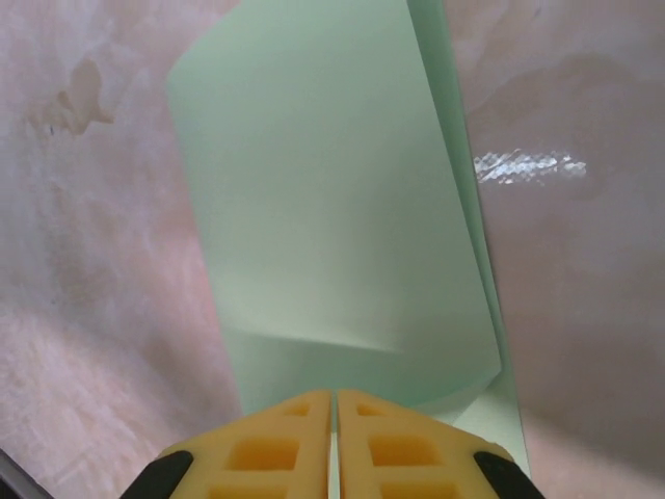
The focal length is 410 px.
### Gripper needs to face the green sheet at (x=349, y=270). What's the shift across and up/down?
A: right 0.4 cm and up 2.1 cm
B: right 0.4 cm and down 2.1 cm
A

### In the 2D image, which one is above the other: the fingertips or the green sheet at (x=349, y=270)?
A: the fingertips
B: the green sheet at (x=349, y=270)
B

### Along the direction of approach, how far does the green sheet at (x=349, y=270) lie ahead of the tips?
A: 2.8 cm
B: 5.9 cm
A

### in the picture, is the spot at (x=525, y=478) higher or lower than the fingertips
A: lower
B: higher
A

